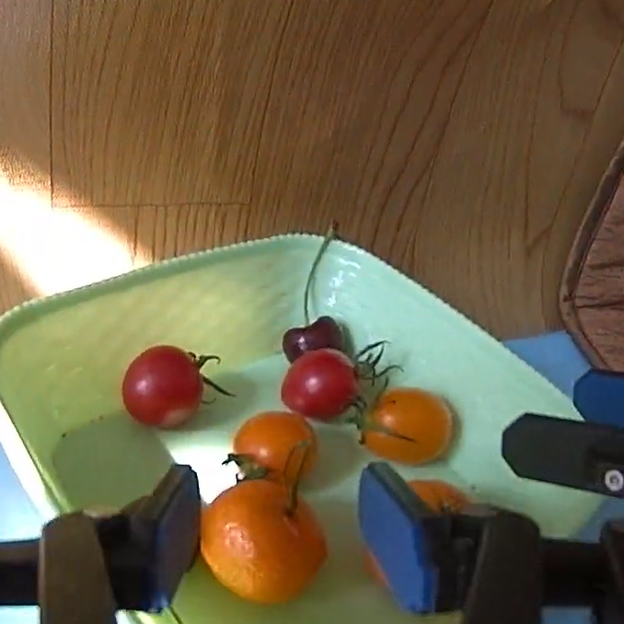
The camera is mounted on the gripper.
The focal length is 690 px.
Question: which direction does the small orange fruit seen at (265, 549) need to be dragged to reach the orange tomato seen at (409, 425), right or left?
Answer: right

Question: Which way must the orange tomato seen at (409, 425) move to reach the green bowl seen at (51, 363), left or right?
Answer: left

Question: From this view, does the small orange fruit seen at (265, 549) appear narrower than 5 centimeters? (yes/no)
Answer: yes

